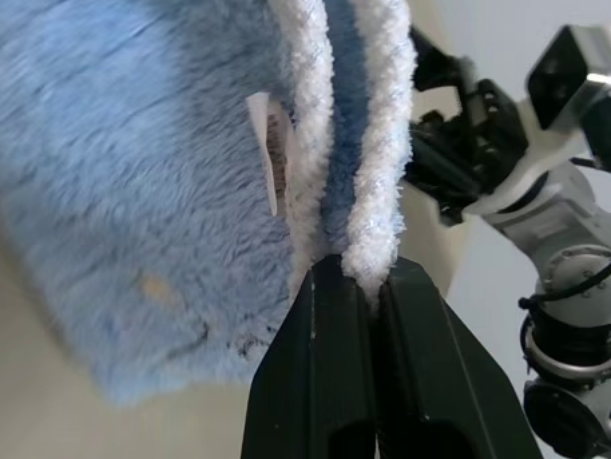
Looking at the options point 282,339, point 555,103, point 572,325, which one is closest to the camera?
point 282,339

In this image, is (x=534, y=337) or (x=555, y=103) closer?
(x=555, y=103)

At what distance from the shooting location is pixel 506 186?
0.930 ft

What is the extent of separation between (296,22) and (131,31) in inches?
2.45

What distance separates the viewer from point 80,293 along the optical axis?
15.5 cm

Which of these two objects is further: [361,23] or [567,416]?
[567,416]

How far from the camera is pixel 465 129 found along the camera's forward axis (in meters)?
0.272

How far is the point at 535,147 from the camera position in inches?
10.86

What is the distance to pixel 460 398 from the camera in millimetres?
62

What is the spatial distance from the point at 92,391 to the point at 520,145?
230 mm

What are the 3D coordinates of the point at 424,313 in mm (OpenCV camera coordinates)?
(16, 12, 73)

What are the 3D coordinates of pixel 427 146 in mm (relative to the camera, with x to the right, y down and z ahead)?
(59, -40, 256)

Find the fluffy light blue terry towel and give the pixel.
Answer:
(127, 143)

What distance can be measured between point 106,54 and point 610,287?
329 millimetres

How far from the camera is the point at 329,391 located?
61 mm

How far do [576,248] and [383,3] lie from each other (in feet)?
0.980

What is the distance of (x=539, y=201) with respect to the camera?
316 mm

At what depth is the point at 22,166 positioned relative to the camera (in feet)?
0.455
